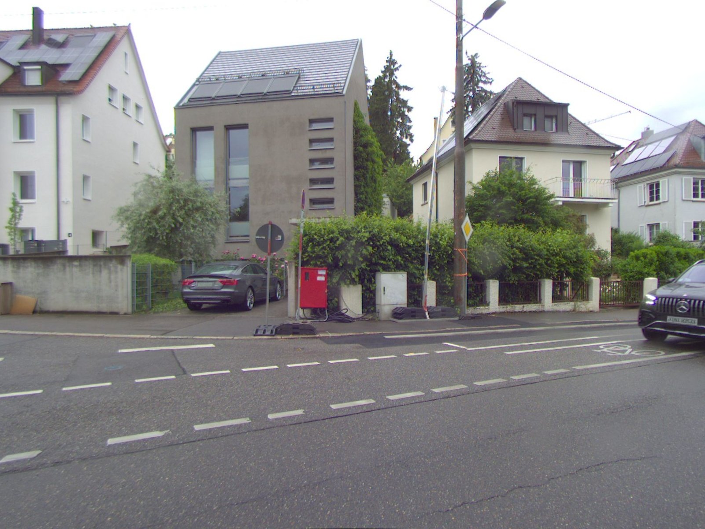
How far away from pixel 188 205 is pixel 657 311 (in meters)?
13.6

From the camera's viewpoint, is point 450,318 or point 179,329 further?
point 450,318

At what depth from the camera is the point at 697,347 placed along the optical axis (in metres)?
8.29

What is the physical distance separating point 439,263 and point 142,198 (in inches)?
402

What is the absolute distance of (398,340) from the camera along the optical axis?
27.4 ft

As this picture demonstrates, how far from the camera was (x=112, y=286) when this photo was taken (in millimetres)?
11587

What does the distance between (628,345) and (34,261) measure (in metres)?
14.4

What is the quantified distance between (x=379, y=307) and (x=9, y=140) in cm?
2206

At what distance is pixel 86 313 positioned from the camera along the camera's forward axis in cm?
1099

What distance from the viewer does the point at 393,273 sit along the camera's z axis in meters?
11.5

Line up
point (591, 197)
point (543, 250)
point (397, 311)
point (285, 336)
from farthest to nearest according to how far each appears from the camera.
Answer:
point (591, 197) → point (543, 250) → point (397, 311) → point (285, 336)

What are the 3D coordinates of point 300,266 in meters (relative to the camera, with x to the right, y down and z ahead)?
(-1.28, 0.05, 10.68)

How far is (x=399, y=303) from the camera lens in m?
11.5

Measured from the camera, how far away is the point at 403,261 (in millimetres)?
12063

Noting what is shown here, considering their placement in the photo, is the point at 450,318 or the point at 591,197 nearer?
the point at 450,318

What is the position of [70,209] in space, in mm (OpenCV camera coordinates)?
(-14213, -2645, 21991)

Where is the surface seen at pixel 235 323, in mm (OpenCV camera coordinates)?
(-2594, 1274, 9674)

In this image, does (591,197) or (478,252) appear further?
(591,197)

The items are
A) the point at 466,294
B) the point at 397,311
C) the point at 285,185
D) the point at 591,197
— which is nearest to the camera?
the point at 397,311

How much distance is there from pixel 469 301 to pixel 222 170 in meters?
12.3

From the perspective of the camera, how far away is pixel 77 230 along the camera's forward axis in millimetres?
22499

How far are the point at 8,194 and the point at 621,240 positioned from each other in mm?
38509

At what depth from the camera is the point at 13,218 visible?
19894mm
